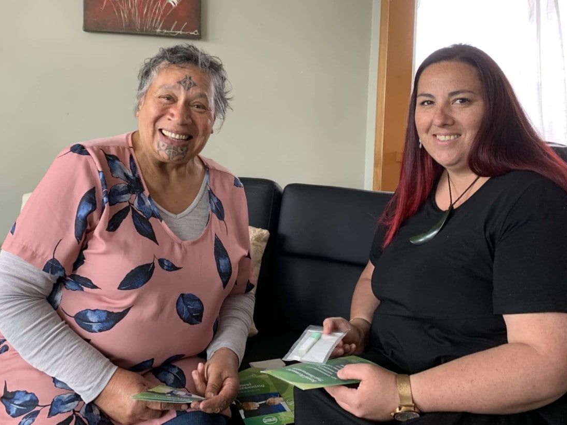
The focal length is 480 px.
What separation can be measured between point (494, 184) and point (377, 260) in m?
0.42

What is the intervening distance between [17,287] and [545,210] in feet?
3.48

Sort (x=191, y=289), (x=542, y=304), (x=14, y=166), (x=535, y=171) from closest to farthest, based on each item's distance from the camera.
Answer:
1. (x=542, y=304)
2. (x=535, y=171)
3. (x=191, y=289)
4. (x=14, y=166)

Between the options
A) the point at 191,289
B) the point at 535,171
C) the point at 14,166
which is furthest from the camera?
the point at 14,166

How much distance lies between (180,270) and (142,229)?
130 millimetres

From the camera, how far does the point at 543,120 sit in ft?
7.80

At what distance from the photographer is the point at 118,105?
2153 mm

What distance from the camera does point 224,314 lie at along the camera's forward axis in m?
1.37

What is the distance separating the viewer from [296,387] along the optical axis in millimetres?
1119

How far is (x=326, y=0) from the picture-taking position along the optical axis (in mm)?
2315

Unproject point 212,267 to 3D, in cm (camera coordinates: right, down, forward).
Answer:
(-18, 14, 121)

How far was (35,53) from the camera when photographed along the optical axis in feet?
6.75

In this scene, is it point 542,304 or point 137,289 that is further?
point 137,289

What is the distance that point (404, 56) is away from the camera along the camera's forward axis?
91.1 inches

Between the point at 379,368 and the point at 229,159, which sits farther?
the point at 229,159

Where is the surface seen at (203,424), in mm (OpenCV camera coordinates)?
(-181, 482, 1099)

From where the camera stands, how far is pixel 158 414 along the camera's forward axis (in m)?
1.07

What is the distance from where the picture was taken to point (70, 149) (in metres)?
1.10

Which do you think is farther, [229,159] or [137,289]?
[229,159]

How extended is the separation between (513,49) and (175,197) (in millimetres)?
1991

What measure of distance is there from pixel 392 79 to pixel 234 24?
783 mm

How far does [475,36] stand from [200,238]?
6.48 feet

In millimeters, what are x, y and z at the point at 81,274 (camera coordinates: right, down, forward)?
(-450, 139, 1076)
